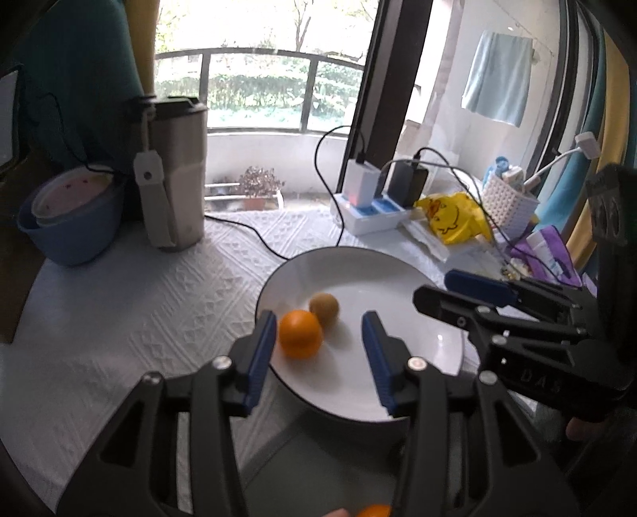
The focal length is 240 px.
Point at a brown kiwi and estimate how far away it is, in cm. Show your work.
Position in the image: (323, 304)
Edge pixels: (314, 294), (335, 321)
Size in pixels = √((335 − 314)² + (321 − 294)²) = 34 px
Real size ≈ 2.7 cm
Distance = focal length × real size / size in pixels = 240 × 2.7 / 34 = 19.1 cm
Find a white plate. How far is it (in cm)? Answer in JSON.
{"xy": [406, 278], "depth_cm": 24.4}
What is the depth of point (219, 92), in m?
1.290
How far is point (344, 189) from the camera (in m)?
0.344
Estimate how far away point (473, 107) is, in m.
1.128
